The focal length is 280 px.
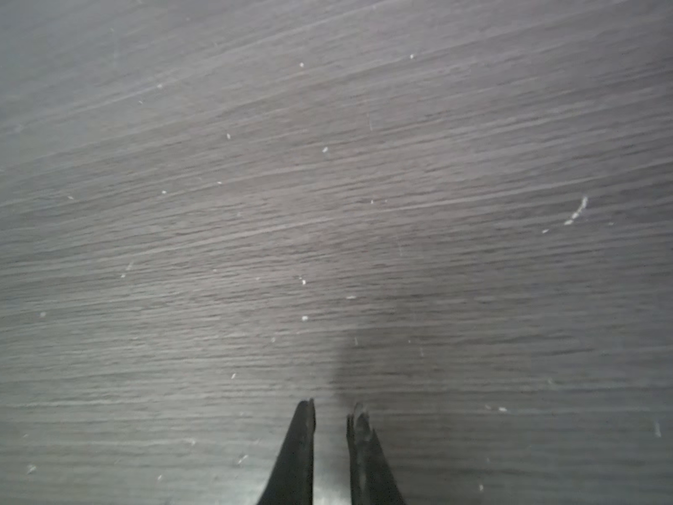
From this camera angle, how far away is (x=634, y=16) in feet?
0.352

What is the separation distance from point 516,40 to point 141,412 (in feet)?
0.734

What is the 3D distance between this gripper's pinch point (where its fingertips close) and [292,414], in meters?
0.028

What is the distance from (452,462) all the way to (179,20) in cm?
24.9

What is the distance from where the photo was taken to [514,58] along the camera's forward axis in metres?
0.116

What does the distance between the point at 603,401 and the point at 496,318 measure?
3.8cm

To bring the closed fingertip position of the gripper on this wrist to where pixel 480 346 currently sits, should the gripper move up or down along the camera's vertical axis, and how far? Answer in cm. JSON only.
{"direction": "up", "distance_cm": 2.0}

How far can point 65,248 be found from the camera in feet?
0.527

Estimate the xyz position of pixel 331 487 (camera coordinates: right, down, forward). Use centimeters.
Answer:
(-0.1, 4.7, 6.0)

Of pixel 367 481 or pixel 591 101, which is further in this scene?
pixel 591 101

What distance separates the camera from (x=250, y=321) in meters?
0.124

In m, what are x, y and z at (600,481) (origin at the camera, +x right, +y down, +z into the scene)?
(0.082, 0.066, 0.085)

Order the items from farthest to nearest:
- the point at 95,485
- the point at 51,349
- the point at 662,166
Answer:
the point at 51,349, the point at 95,485, the point at 662,166

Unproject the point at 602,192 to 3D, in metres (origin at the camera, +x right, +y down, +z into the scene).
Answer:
(0.095, -0.020, 0.099)

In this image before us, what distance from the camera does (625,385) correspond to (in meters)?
0.088

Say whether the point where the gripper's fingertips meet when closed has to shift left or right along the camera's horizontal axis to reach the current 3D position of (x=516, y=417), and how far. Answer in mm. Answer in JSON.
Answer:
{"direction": "right", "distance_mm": 58}

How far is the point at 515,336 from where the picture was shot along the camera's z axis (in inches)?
3.86

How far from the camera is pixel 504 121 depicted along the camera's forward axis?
11.3cm

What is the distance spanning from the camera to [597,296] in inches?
3.71

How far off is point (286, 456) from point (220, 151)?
0.428 ft

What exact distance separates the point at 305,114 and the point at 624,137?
0.127 metres

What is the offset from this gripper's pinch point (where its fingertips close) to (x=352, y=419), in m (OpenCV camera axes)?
(0.002, -0.006, -0.013)

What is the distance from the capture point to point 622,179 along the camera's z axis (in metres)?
0.098

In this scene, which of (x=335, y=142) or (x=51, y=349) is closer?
(x=335, y=142)

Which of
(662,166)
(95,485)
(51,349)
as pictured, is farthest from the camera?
(51,349)

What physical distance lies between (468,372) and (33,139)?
27.9 centimetres

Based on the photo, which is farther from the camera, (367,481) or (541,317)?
(541,317)
